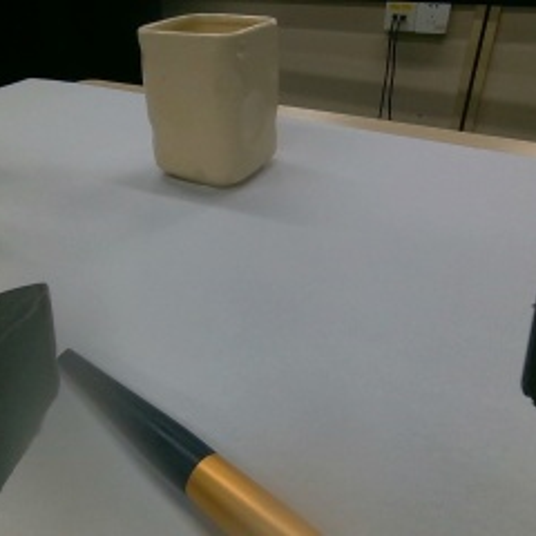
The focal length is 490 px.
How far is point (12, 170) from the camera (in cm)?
40.9
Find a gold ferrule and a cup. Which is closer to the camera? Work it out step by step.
Gold ferrule: at (244, 508), depth ≈ 14.7 cm
Cup: at (208, 50), depth ≈ 30.7 cm
Depths: 14.7 < 30.7
Closer to the camera: gold ferrule
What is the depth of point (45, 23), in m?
1.152
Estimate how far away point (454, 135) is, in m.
0.508
